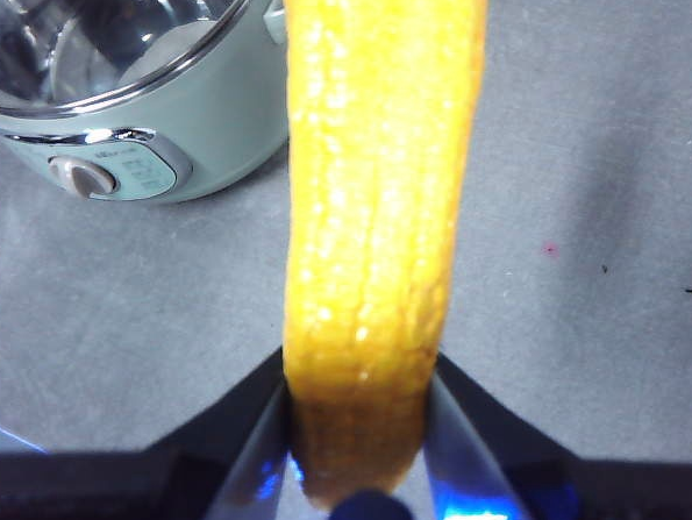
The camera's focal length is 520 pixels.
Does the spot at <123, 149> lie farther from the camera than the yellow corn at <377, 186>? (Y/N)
Y
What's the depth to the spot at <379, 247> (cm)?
9.5 centimeters
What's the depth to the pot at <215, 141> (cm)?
35.3 centimeters
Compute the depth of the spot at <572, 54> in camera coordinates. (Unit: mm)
408 millimeters
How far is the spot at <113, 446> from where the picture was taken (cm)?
8.2 centimeters
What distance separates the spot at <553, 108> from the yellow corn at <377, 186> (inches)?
14.0 inches
